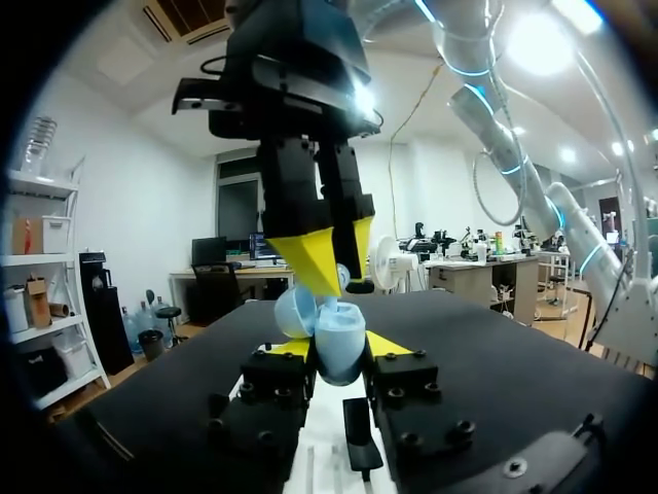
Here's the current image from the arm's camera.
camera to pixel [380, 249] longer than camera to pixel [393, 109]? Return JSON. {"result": false}
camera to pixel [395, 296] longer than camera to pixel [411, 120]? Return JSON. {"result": false}
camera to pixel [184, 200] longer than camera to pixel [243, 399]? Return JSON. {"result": true}
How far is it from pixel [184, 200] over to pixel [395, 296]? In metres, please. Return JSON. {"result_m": 2.90}
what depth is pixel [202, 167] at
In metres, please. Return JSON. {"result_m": 2.63}
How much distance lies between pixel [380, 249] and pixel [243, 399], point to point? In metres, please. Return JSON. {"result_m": 1.24}
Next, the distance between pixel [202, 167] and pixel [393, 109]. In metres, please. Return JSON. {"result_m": 2.78}
